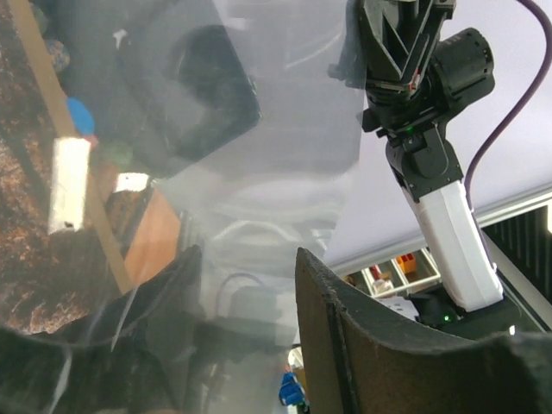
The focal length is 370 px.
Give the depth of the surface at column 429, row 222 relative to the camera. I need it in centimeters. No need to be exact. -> Looks like 44 cm.
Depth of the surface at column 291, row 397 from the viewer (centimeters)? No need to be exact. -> Around 86 cm.
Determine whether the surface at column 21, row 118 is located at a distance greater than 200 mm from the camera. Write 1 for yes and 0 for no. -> 1
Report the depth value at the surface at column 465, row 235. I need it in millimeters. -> 451 mm, roughly.
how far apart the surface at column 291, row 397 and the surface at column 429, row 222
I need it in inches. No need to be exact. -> It comes to 24 in.
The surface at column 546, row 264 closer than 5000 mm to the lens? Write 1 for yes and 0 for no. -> 1
